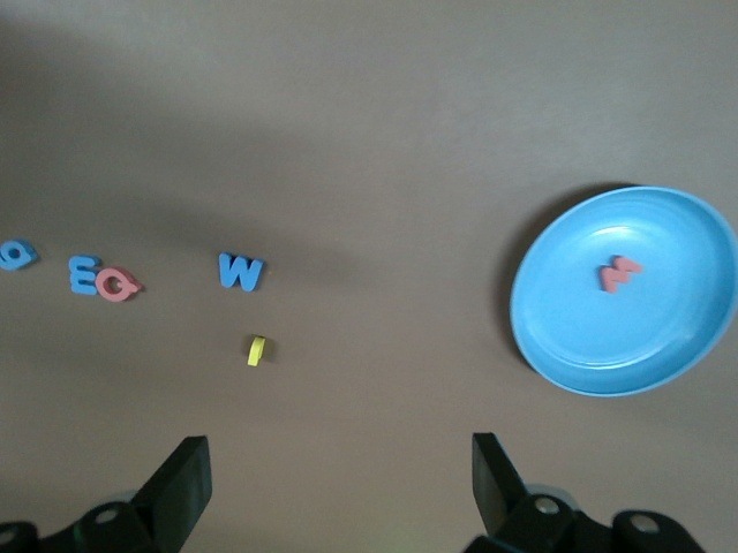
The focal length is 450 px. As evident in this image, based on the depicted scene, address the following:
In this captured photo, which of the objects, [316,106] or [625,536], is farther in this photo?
[316,106]

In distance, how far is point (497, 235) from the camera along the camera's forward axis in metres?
0.398

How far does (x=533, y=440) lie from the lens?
1.534 feet

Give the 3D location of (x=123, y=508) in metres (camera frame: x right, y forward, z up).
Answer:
(-0.059, 0.106, -0.055)

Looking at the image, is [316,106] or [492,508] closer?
[492,508]

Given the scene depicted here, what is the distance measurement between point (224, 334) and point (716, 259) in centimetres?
45.3

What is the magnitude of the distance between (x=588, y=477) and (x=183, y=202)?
0.501 metres

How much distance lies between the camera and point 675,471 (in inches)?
18.81

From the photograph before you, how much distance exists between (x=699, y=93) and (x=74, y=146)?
522mm

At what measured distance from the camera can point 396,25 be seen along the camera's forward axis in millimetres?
347

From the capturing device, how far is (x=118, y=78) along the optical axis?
0.362m

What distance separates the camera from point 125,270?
16.31 inches

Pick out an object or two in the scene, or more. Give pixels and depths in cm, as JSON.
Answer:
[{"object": "blue plate", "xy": [682, 345], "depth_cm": 41.3}]

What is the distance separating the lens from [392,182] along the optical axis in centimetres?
38.5

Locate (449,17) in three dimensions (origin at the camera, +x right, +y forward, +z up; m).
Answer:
(0.060, 0.345, 0.203)

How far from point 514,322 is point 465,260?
0.070 meters

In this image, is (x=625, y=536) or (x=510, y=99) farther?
(x=510, y=99)

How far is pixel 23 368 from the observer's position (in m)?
0.451
